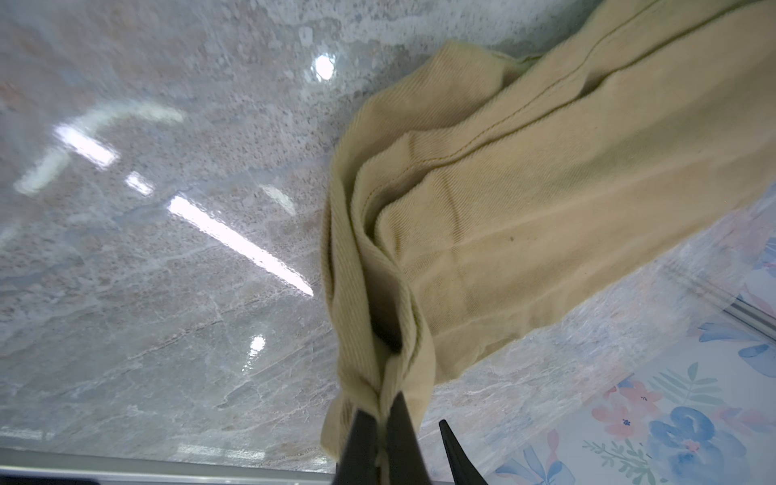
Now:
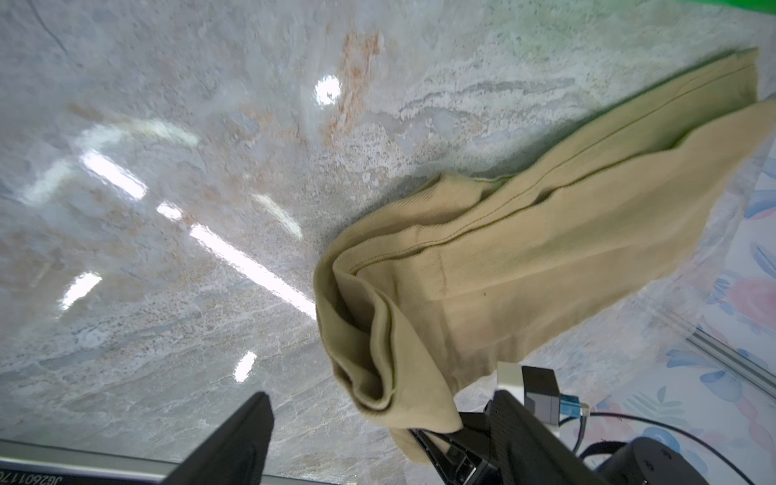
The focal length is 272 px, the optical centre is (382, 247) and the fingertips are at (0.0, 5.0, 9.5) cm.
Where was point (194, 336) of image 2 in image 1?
[82, 293]
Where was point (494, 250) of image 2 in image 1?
[523, 173]
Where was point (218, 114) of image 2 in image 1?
out of view
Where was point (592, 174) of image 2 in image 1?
[663, 46]
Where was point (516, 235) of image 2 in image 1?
[554, 147]
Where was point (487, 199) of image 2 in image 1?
[512, 85]
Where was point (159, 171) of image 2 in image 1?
out of view
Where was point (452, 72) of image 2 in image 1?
out of view
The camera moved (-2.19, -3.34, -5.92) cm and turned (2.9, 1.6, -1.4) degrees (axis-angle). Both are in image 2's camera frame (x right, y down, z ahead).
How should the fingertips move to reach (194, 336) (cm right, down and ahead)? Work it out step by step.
Same point in image 1: (82, 293)
Lens distortion: small
Corrected for the turn = (82, 293) rotated by (-2.9, -1.6, 1.4) degrees = (60, 301)
Parallax in x = 60 - 194 = -134 px
Pixels from centre = 60 - 382 = -322 px
Depth = (focal length * move right - pixels from centre * move ahead) / parallax = (272 * (-2.19) - (-322) * (-5.92)) / (-134) = (-595.68 - 1906.24) / (-134) = -2501.92 / (-134) = 18.7 cm
Right of the camera ~ -12.9 cm
Down from the camera ~ 5.8 cm
From the fingertips = (right, down, depth) - fingertips = (-12.9, 5.8, 18.7) - (0.0, 5.0, 9.5) = (-12.9, 0.8, 9.2) cm
Between the fingers? no
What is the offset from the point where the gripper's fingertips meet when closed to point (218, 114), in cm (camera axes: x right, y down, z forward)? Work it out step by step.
Same point in image 1: out of view, so can't triangulate
Depth ~ 13.1 cm
Right of the camera ~ -7.9 cm
Down from the camera ~ -6.0 cm
From the fingertips = (right, down, depth) - fingertips = (-7.9, -6.0, 13.1) - (0.0, 5.0, 9.5) = (-7.9, -11.0, 3.6) cm
Between the fingers? no
